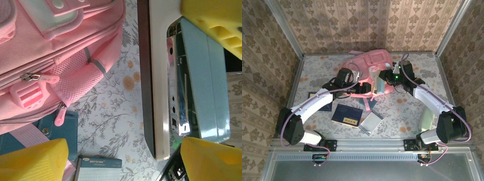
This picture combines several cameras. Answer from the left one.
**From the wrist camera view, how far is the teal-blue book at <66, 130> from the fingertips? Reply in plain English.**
176 mm from the fingertips.

